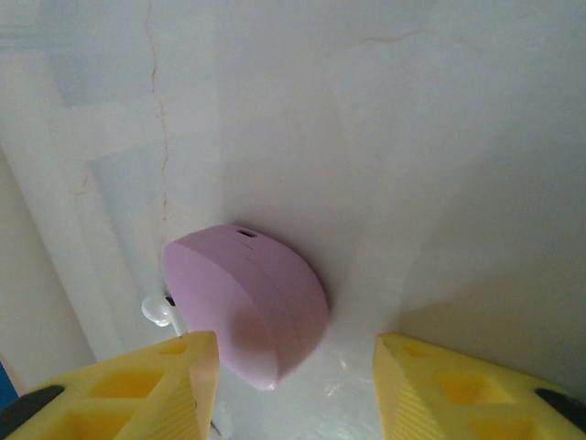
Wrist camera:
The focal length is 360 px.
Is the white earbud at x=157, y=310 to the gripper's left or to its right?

Left, no doubt.

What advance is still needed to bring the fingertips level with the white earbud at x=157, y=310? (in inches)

About 3.5 in along the axis.

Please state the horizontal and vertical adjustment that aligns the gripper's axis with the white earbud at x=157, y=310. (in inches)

Go 3.1 in to the left and 2.6 in down.

